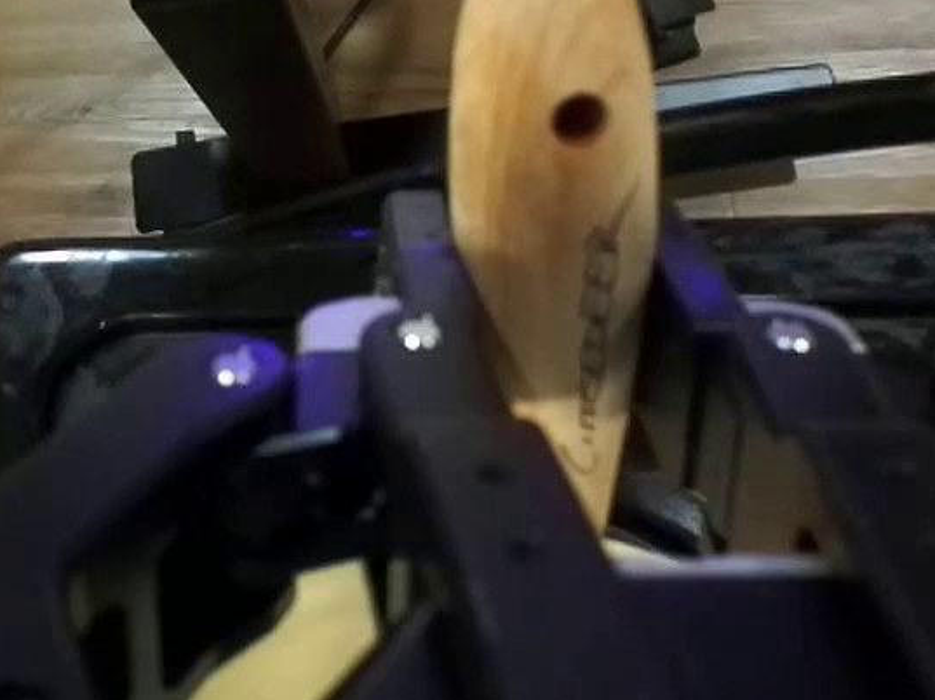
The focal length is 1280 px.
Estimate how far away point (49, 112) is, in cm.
133.5
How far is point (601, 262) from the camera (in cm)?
14.5
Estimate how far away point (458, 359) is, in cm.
12.3
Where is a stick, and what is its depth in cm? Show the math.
Pixel: (556, 63)
Opposite edges: (448, 207), (659, 207)
Span in the image = 659 - 448 = 211 px
True span ≈ 2.4 cm
Depth = focal length × true span / span in the image = 1280 × 2.4 / 211 = 14.6 cm
